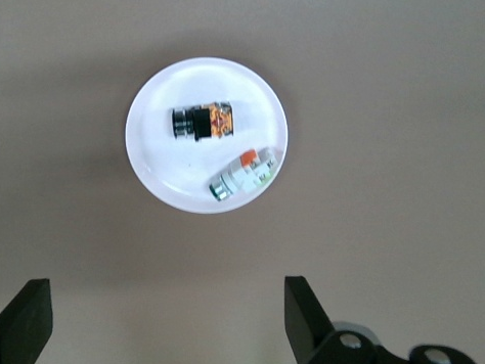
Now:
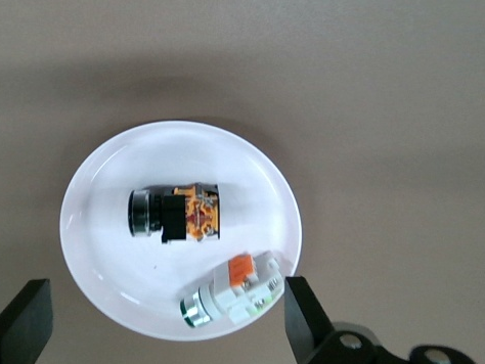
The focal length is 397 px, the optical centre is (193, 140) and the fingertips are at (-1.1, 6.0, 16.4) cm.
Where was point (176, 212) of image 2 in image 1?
[203, 122]
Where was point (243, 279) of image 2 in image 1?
[250, 162]
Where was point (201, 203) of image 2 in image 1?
[219, 112]
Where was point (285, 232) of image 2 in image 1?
[277, 133]
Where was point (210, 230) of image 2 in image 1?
[226, 130]
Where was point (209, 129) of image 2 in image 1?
[222, 63]
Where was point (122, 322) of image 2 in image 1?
[170, 203]
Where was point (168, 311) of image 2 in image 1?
[201, 196]
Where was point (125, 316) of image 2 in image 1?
[171, 199]
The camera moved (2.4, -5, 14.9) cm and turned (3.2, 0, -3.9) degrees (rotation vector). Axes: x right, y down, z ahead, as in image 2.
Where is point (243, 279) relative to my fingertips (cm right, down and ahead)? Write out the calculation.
Match in image 1: (250, 162)
Lens distortion: small
Corrected for the turn = (250, 162) rotated by (-3.2, 0, 3.9) degrees = (248, 188)
Shift in y = 188 - 279 = -91 px
Pixels from centre = 188 - 140 = 48 px
Depth = (focal length * move down - pixels from centre * move ahead) / shift = (397 * (-5) - 48 * 14.9) / (-91) = (-1985 - 715.2) / (-91) = -2700.2 / (-91) = 29.7 cm
Right of the camera = (x - centre x) * depth / focal length = (243 - 193) * 29.7 / 397 = 3.7 cm
Down from the camera = (y - centre y) * depth / focal length = (279 - 140) * 29.7 / 397 = 10.4 cm
Offset = (right, down, depth) - fingertips = (3.7, 10.4, 29.7) - (-1.1, 6.0, 16.4) = (4.8, 4.4, 13.3) cm
Is that point where the fingertips would close? no
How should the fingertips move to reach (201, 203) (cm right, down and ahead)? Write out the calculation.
Match in image 1: (219, 112)
Lens distortion: small
Corrected for the turn = (219, 112) rotated by (-3.2, 0, 3.9) degrees = (220, 136)
Shift in y = 136 - 203 = -67 px
Pixels from centre = 136 - 140 = -4 px
Depth = (focal length * move down - pixels from centre * move ahead) / shift = (397 * (-5) - (-4) * 14.9) / (-67) = (-1985 - (-59.6)) / (-67) = -1925.4 / (-67) = 28.7 cm
Right of the camera = (x - centre x) * depth / focal length = (201 - 193) * 28.7 / 397 = 0.6 cm
Down from the camera = (y - centre y) * depth / focal length = (203 - 140) * 28.7 / 397 = 4.6 cm
Offset = (right, down, depth) - fingertips = (0.6, 4.6, 28.7) - (-1.1, 6.0, 16.4) = (1.7, -1.4, 12.3) cm
Is that point where the fingertips would close? no
